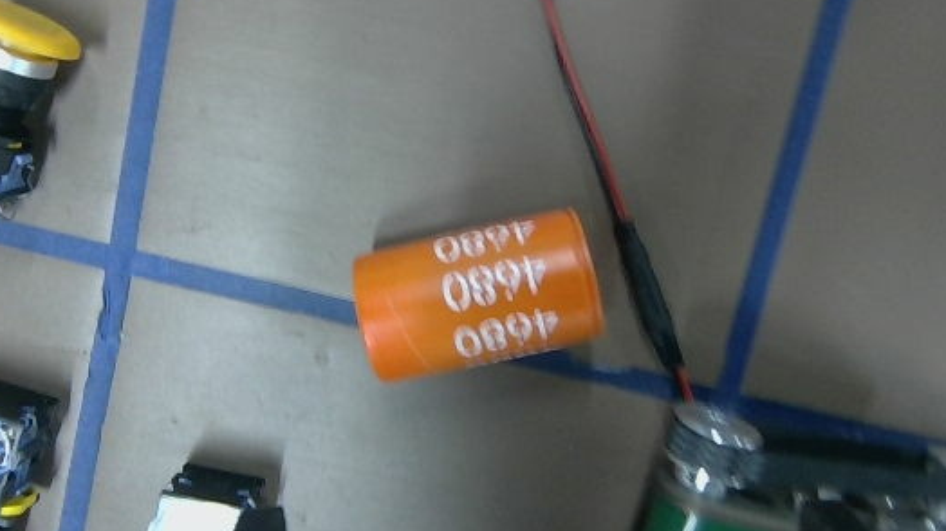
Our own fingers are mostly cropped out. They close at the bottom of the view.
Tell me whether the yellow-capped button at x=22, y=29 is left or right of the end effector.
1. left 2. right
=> 1
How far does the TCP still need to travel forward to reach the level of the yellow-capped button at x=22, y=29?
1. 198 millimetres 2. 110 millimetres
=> 2
